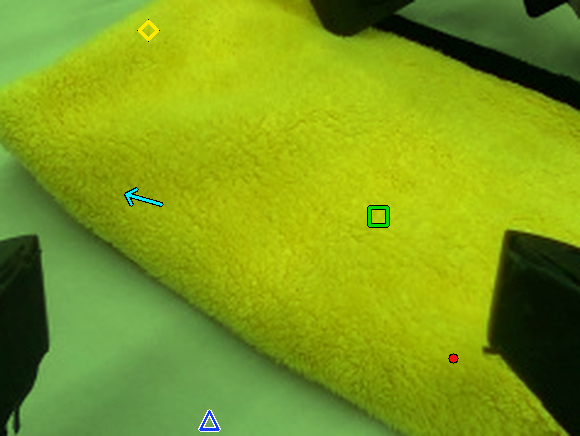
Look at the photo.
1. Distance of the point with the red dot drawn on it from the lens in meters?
0.138
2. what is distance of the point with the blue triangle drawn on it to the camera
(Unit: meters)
0.127
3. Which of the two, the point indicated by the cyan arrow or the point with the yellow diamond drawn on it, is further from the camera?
point with the yellow diamond drawn on it
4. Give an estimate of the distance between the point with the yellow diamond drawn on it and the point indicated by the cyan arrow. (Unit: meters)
0.061
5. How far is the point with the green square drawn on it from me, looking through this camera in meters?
0.160
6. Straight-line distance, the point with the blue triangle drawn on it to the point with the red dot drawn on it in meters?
0.063
